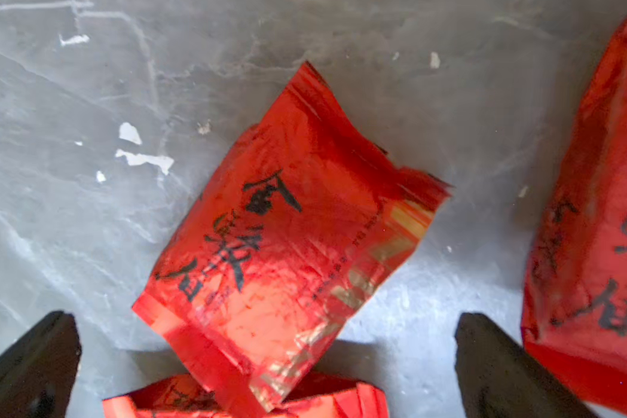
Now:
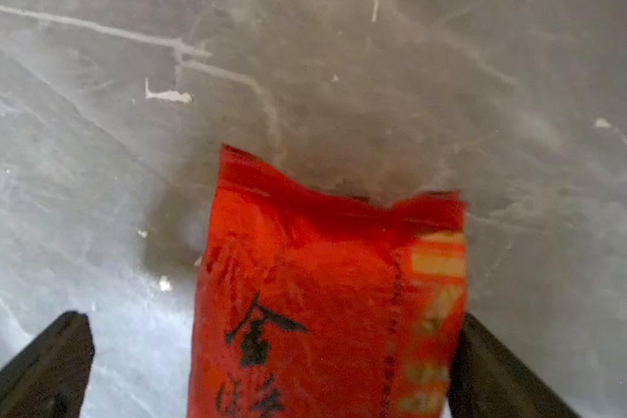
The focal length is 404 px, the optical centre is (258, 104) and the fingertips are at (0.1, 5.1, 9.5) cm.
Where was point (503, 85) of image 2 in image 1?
out of view
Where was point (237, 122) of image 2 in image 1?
[120, 46]
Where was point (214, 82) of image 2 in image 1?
[100, 22]
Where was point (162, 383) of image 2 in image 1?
[114, 252]
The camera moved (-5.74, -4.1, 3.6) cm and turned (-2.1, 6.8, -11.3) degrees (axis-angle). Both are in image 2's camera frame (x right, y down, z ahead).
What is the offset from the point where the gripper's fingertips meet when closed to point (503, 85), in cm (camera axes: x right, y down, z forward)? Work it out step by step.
Same point in image 1: out of view, so can't triangulate
Depth ≈ 9.3 cm
Right of the camera = (x − centre x) × depth ÷ focal length = (503 − 258) × 9.3 ÷ 404 = 5.6 cm
Down from the camera = (y − centre y) × depth ÷ focal length = (85 − 104) × 9.3 ÷ 404 = -0.4 cm
From the fingertips = (right, down, depth) − fingertips = (5.6, -0.4, 9.3) − (0.1, 5.1, 9.5) = (5.5, -5.5, -0.2) cm
Would closing now pinch that exact spot? no
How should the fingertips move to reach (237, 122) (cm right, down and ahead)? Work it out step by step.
Same point in image 1: (120, 46)
Lens distortion: small
With the camera's turn undone = (120, 46) rotated by (2.1, -6.8, 11.3) degrees = (80, -5)
Shift in x = 80 − 237 = -157 px
Pixels from centre = 80 − 258 = -178 px
Depth = (focal length × move right − pixels from centre × move ahead) ÷ shift = (404 × (-5.74) − (-178) × 3.6) ÷ (-157) = (-2318.96 − (-640.8)) ÷ (-157) = -1678.16 ÷ (-157) = 10.7 cm
Right of the camera = (x − centre x) × depth ÷ focal length = (237 − 258) × 10.7 ÷ 404 = -0.6 cm
Down from the camera = (y − centre y) × depth ÷ focal length = (122 − 104) × 10.7 ÷ 404 = 0.5 cm
From the fingertips = (right, down, depth) − fingertips = (-0.6, 0.5, 10.7) − (0.1, 5.1, 9.5) = (-0.7, -4.6, 1.2) cm
Would closing now pinch that exact spot? no
